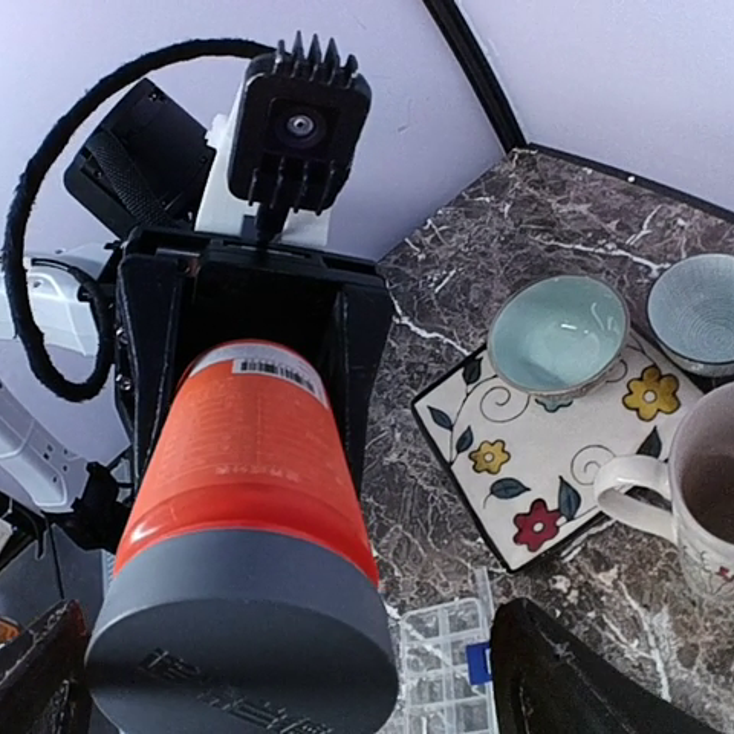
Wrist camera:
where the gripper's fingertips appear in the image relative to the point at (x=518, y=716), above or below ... above
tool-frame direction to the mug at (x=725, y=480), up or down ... down
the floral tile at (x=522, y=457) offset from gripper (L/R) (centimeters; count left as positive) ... -18.7
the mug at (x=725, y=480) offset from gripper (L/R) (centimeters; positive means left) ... -27.0
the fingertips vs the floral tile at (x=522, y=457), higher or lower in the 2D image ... lower
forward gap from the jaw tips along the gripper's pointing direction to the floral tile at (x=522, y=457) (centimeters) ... 26.6
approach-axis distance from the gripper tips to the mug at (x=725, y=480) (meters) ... 0.129
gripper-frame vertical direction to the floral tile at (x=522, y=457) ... down
